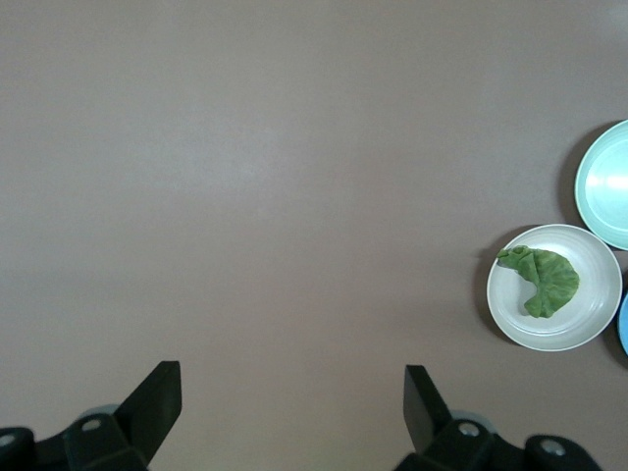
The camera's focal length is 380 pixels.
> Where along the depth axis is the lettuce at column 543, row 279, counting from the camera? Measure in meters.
around 0.577 m
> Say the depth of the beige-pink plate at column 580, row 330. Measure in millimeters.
around 585 mm
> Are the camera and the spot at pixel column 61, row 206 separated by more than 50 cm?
yes
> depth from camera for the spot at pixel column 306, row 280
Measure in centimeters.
around 62.9 cm
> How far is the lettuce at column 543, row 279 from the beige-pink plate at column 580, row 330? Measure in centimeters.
around 10.2 cm
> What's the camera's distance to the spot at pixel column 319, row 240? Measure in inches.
around 24.4 in
